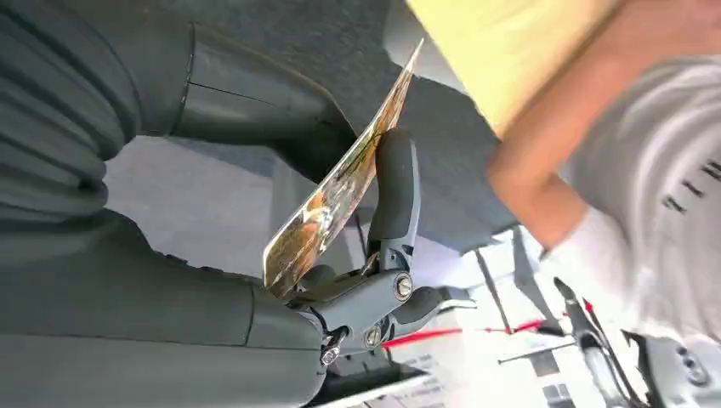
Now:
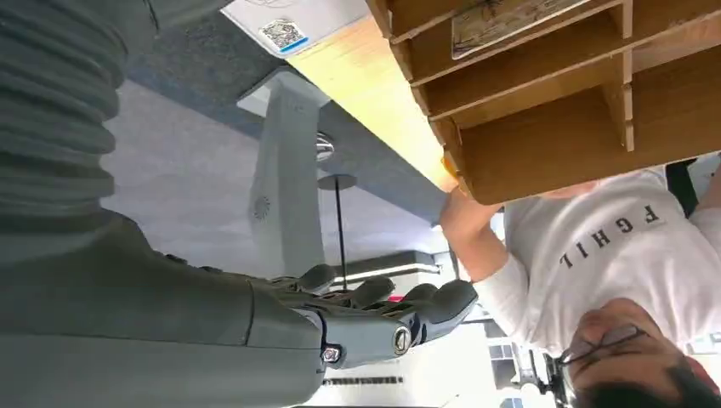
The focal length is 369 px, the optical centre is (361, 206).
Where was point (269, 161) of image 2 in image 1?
[284, 187]
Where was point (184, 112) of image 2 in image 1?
[193, 157]
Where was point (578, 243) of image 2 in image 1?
[684, 181]
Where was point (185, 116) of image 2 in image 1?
[195, 160]
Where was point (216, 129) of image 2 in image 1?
[227, 172]
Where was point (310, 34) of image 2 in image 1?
out of view
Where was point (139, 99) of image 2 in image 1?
[147, 148]
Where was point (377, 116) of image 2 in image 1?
out of view
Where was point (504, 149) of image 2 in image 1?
out of view
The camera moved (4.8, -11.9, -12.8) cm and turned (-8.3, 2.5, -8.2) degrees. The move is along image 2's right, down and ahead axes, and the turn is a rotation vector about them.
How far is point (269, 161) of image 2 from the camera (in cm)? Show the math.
In image 1: (284, 187)
Lens distortion: small
With the camera's turn undone = (284, 187) rotated by (8.3, -2.5, 8.2) degrees = (273, 120)
Parallax in y = 120 - 161 = -41 px
Pixels from centre = 120 - 206 = -86 px
Depth = (focal length * move down - pixels from centre * move ahead) / parallax = (369 * (-11.9) - (-86) * (-12.8)) / (-41) = (-4391.1 - 1100.8) / (-41) = -5491.9 / (-41) = 133.9 cm
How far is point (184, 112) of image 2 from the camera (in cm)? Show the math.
In image 1: (193, 157)
Lens distortion: small
With the camera's turn undone = (193, 157) rotated by (8.3, -2.5, 8.2) degrees = (180, 73)
Parallax in y = 73 - 112 = -39 px
Pixels from centre = 73 - 206 = -133 px
Depth = (focal length * move down - pixels from centre * move ahead) / parallax = (369 * (-11.9) - (-133) * (-12.8)) / (-39) = (-4391.1 - 1702.4) / (-39) = -6093.5 / (-39) = 156.2 cm
